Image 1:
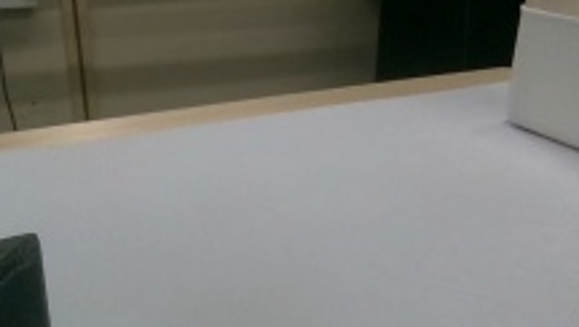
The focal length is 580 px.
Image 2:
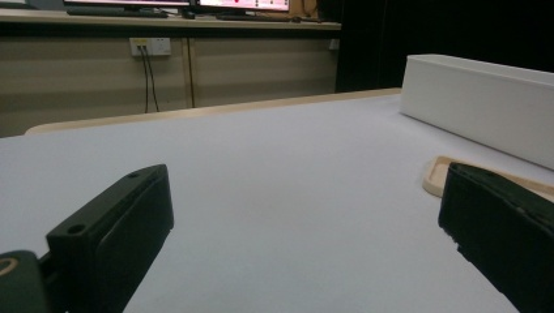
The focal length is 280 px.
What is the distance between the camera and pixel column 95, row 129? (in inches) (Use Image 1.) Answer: Around 19.8 inches.
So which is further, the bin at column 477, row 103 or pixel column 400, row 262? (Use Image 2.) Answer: The bin at column 477, row 103.
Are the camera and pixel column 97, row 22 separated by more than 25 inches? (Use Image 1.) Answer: Yes.
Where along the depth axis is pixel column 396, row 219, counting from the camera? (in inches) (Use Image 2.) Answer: Around 9.6 inches.
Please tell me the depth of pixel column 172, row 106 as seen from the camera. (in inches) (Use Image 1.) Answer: Around 65.7 inches.
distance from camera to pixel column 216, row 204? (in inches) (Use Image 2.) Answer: Around 9.8 inches.
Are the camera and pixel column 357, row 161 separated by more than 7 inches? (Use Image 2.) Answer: Yes.
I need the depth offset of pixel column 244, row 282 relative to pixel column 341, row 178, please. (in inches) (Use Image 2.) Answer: Around -4.6 inches.
